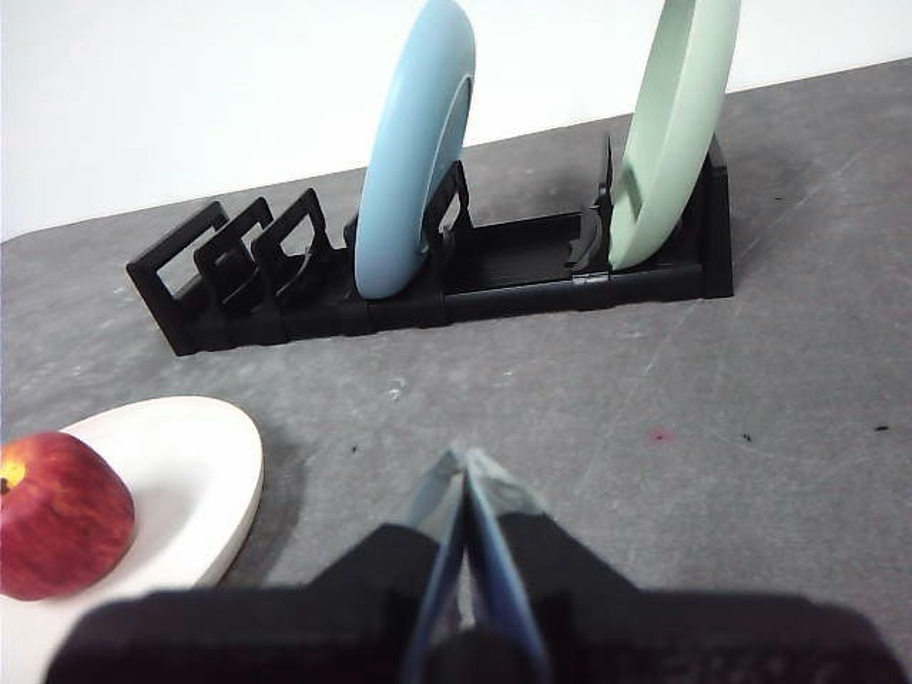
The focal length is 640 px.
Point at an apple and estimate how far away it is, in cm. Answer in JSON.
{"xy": [57, 517], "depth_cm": 27.7}
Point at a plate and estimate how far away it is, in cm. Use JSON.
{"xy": [193, 472], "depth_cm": 35.9}
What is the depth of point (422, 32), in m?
0.337
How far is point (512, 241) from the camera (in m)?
0.505
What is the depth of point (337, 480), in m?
0.331
